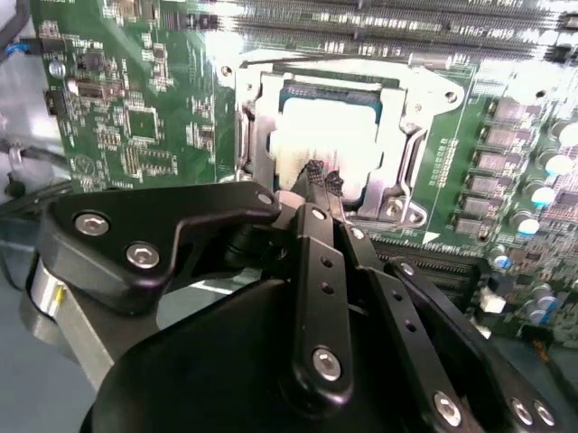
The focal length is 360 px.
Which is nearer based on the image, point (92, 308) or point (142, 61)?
point (92, 308)

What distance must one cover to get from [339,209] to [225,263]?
5.2 centimetres

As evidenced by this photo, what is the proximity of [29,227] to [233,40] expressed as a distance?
0.668ft

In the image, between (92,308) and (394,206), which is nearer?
(92,308)

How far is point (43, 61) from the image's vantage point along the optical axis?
0.568 ft

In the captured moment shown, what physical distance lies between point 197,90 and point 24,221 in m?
0.180

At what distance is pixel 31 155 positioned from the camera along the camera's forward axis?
0.727 feet

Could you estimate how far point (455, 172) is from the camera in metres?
0.156

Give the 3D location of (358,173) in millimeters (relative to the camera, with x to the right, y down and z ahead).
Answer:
(31, -18, 158)

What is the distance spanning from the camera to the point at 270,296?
8.3 cm

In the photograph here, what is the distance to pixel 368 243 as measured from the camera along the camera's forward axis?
124 mm

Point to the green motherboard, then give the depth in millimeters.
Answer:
(135, 118), 177 millimeters

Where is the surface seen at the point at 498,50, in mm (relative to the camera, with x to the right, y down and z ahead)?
(77, -60, 130)

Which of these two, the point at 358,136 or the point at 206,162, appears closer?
the point at 358,136

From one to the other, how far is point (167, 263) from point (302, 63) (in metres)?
0.107

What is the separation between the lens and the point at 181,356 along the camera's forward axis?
0.060 metres

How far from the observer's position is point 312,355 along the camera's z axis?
0.063 meters

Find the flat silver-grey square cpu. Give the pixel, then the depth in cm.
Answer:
(330,132), 15.2 cm

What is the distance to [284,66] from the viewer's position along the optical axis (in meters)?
0.148
